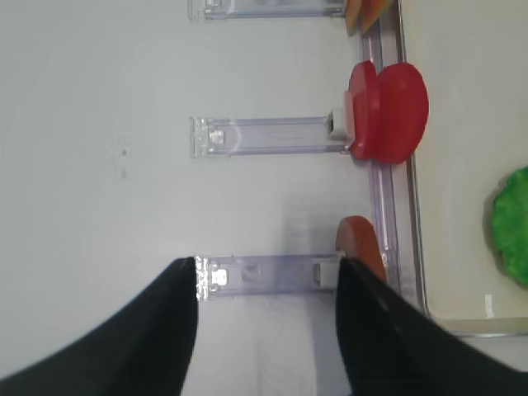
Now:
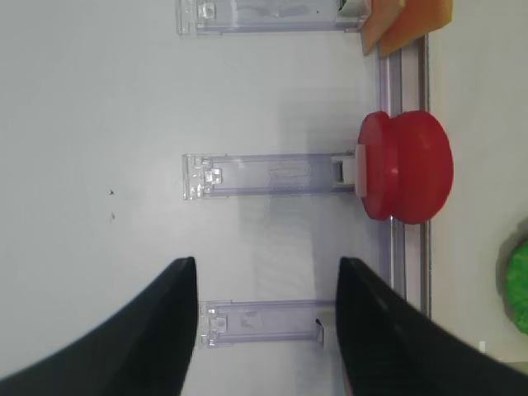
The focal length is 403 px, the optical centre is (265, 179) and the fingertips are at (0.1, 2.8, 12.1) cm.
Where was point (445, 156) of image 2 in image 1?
[421, 94]
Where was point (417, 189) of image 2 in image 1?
[398, 122]
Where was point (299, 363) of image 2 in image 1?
[297, 314]
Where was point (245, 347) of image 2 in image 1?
[245, 300]
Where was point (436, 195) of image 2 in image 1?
[414, 128]
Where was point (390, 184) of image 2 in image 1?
[373, 121]
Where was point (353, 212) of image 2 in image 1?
[344, 168]
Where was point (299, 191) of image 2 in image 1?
[295, 151]
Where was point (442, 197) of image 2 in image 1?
[420, 130]
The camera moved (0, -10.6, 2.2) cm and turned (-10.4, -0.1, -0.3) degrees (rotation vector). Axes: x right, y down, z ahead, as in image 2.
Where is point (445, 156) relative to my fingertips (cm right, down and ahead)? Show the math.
Match in image 1: (421, 94)
Lens distortion: small
Without the rotation = (421, 94) rotated by (10.4, 0.1, 0.3) degrees = (431, 14)
Disparity in y = 14 - 156 = -142 px
Pixels from centre = 14 - 179 = -165 px
Depth = (focal length * move down - pixels from centre * move ahead) / disparity = (403 * (-10.6) - (-165) * 2.2) / (-142) = (-4271.8 - (-363)) / (-142) = -3908.8 / (-142) = 27.5 cm
Right of the camera = (x - centre x) * depth / focal length = (445 - 265) * 27.5 / 403 = 12.3 cm
Down from the camera = (y - centre y) * depth / focal length = (156 - 179) * 27.5 / 403 = -1.6 cm
Offset = (right, down, depth) - fingertips = (12.3, -1.6, 27.5) - (0.1, 2.8, 12.1) = (12.2, -4.4, 15.4) cm
Would the fingertips close on that exact spot? no
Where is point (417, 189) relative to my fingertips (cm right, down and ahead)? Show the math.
Match in image 1: (398, 122)
Lens distortion: small
Without the rotation = (398, 122) rotated by (10.4, 0.1, 0.3) degrees = (405, 45)
Disparity in y = 45 - 189 = -144 px
Pixels from centre = 45 - 179 = -134 px
Depth = (focal length * move down - pixels from centre * move ahead) / disparity = (403 * (-10.6) - (-134) * 2.2) / (-144) = (-4271.8 - (-294.8)) / (-144) = -3977 / (-144) = 27.6 cm
Right of the camera = (x - centre x) * depth / focal length = (417 - 265) * 27.6 / 403 = 10.4 cm
Down from the camera = (y - centre y) * depth / focal length = (189 - 179) * 27.6 / 403 = 0.7 cm
Offset = (right, down, depth) - fingertips = (10.4, 0.7, 27.6) - (0.1, 2.8, 12.1) = (10.3, -2.1, 15.5) cm
Would the fingertips close on that exact spot? no
